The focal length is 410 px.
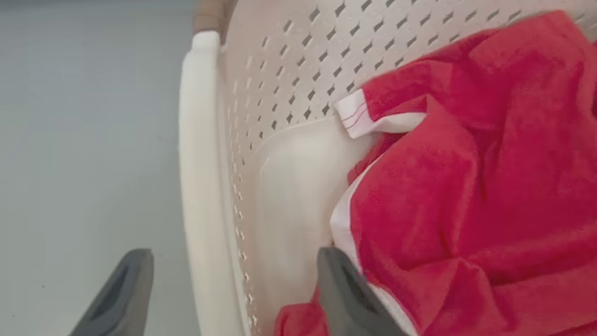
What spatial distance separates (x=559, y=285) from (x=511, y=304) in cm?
2.2

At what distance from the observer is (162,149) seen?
0.29 metres

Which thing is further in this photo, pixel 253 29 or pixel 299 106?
pixel 299 106

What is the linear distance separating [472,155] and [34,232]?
27.7 centimetres

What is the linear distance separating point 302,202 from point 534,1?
0.16 metres

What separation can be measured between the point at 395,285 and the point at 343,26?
132 millimetres

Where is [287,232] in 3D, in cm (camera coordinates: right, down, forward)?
(-0.8, 4.1, 26.1)

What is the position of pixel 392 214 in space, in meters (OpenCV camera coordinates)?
(0.049, 0.025, 0.227)

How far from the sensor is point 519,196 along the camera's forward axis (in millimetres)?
225

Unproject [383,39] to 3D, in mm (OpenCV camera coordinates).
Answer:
(44, -68, 231)

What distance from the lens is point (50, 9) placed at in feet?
0.99

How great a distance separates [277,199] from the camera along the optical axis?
0.876 feet

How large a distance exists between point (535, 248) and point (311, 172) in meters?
0.13

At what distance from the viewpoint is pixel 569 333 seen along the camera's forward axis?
20.0 cm

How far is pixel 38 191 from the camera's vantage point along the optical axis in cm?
26.8

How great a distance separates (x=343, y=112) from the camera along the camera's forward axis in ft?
0.86

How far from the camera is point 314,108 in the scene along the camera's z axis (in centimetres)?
26.4

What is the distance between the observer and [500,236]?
0.741ft

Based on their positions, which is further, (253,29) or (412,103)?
(412,103)

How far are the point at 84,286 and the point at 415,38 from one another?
0.25m
